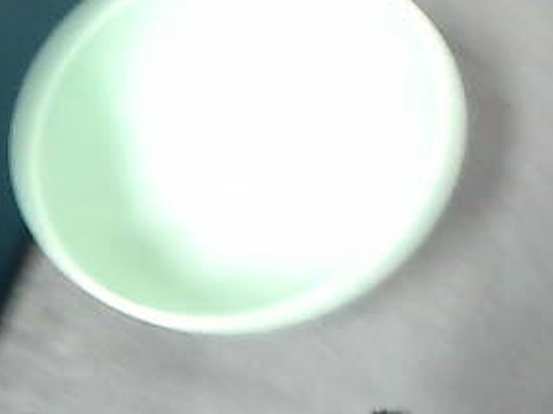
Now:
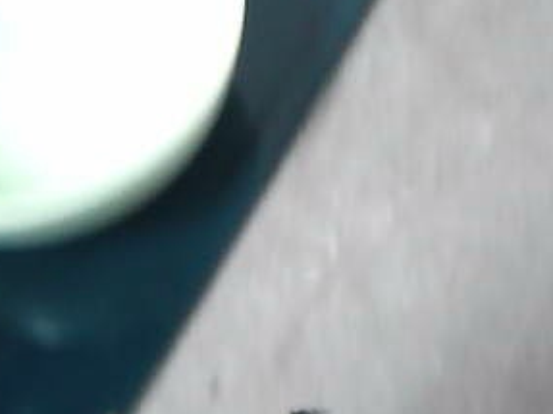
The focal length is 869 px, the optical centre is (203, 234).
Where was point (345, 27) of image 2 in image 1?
hidden
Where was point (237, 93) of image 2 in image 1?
hidden
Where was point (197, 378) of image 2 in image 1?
[45, 310]
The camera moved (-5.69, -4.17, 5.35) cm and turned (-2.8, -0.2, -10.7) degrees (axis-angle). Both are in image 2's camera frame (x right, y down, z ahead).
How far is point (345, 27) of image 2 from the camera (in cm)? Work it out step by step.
Same point in image 1: hidden, so can't triangulate
Estimated depth ≈ 29.5 cm
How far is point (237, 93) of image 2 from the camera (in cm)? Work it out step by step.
Same point in image 1: hidden, so can't triangulate
Estimated depth ≈ 29.3 cm
